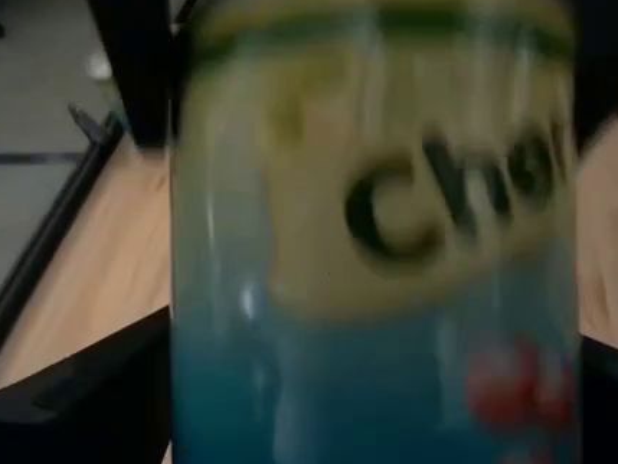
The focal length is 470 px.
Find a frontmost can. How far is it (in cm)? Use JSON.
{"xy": [375, 345], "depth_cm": 5.5}
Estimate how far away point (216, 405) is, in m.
0.06
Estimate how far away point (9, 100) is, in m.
2.38
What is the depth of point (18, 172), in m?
1.99
